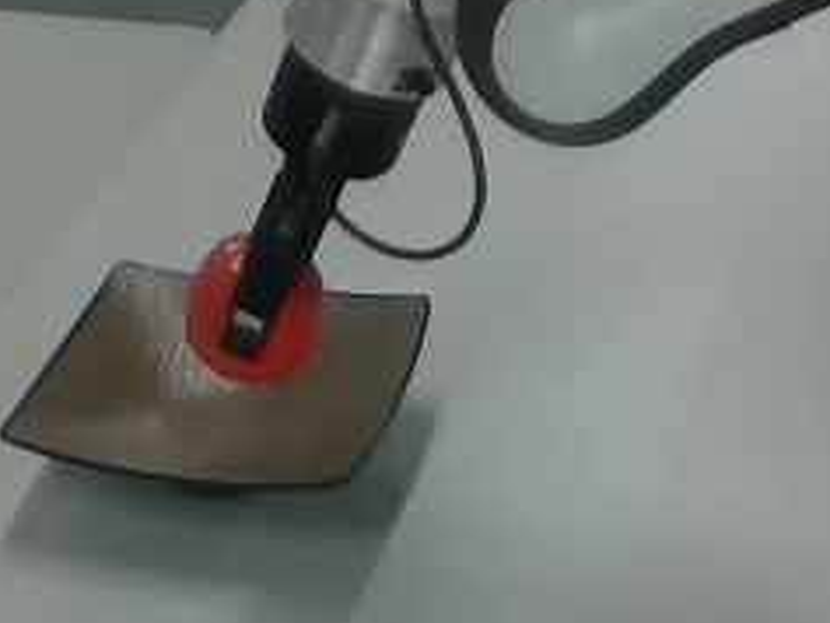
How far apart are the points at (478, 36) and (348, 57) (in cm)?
11.6
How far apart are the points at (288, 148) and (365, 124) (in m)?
0.043
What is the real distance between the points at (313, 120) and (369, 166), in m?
0.039
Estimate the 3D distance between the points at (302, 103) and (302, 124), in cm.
1.1
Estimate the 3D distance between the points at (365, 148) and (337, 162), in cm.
1.6
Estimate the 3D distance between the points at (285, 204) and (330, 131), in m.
0.049
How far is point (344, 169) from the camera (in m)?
1.070
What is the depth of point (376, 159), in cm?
107.1
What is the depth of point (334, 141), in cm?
105.9
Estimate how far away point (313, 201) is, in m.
1.080
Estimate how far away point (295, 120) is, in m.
1.062
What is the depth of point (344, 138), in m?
1.057
